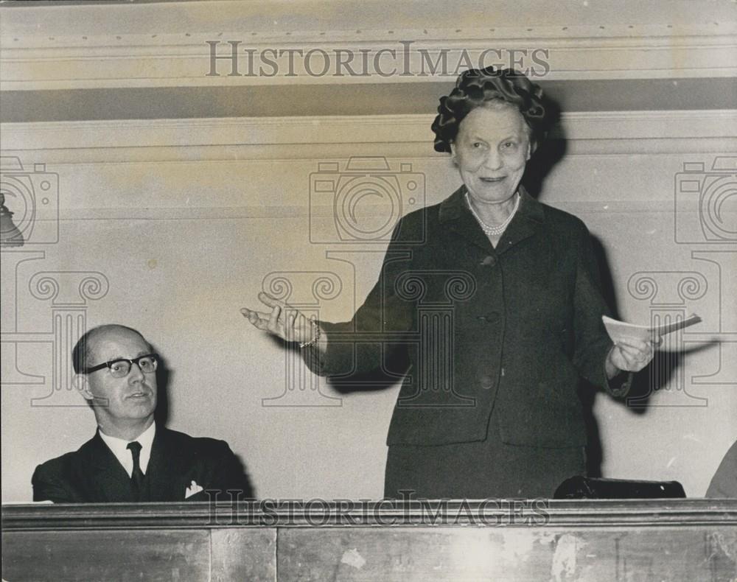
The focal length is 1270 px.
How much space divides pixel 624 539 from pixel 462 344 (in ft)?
3.45

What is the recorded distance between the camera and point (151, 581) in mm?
4035

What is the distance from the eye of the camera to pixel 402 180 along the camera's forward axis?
16.5ft

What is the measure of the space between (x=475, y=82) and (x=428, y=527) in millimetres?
1668

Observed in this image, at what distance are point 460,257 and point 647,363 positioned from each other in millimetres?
792

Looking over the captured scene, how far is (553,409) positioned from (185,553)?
147 centimetres

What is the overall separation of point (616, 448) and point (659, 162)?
3.73 feet

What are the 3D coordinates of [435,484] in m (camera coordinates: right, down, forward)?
(0.25, 0.71, 4.65)

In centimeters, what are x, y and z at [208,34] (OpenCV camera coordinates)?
(-60, -97, 479)

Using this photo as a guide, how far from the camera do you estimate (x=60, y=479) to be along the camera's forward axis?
15.4ft

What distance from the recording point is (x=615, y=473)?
4.88 meters

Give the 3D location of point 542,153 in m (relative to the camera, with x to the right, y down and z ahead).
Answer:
(0.69, -0.54, 5.01)

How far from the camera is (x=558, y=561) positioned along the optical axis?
3.99 metres

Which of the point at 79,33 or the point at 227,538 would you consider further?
the point at 79,33

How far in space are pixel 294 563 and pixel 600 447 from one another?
1.45 meters

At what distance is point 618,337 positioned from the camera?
4.50 m

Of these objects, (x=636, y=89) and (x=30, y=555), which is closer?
(x=30, y=555)

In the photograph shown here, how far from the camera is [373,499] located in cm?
488

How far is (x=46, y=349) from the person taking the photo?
5.03 metres

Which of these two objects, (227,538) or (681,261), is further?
(681,261)

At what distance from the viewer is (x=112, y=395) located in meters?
4.77
